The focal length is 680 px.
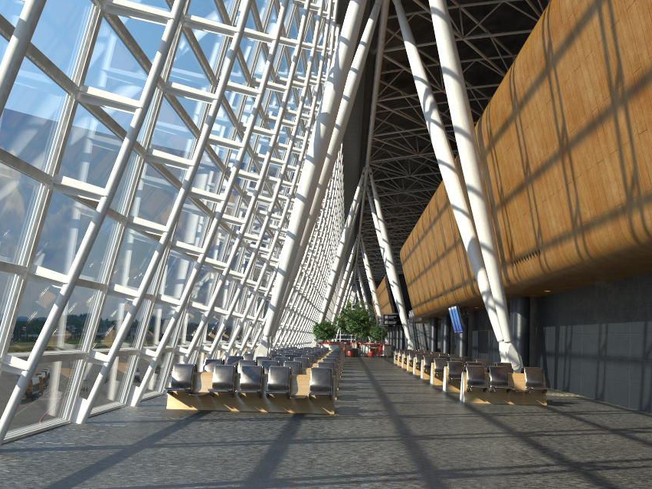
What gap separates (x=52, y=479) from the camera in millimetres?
6326

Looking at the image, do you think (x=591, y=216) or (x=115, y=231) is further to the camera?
(x=591, y=216)

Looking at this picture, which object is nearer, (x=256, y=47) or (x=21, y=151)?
(x=21, y=151)

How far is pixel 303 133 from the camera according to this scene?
27.6 meters

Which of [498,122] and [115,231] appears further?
[498,122]

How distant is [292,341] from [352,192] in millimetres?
18638

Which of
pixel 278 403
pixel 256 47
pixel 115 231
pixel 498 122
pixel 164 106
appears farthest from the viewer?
pixel 498 122

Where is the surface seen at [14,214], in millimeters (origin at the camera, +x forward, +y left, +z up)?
(7527, 3492, 339)

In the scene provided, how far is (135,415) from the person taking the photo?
38.1 ft

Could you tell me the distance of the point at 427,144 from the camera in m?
56.8

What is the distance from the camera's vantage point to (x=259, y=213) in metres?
21.7

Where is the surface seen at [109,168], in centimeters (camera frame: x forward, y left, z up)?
(983, 312, 109)

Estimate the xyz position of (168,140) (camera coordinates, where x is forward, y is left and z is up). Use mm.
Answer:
(12037, 2775, 1809)

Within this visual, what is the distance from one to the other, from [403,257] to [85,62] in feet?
132

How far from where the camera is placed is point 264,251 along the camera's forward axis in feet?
70.7

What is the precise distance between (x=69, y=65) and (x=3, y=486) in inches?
188

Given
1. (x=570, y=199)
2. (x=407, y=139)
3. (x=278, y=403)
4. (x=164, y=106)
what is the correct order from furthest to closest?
(x=407, y=139) → (x=570, y=199) → (x=278, y=403) → (x=164, y=106)

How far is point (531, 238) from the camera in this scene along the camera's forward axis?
17.3 m

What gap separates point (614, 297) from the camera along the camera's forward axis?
1692 centimetres

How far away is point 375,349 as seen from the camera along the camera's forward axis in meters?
56.8

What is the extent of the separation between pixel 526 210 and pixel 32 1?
1387 centimetres

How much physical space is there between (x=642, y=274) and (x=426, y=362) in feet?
35.1

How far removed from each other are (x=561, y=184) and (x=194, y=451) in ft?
32.3
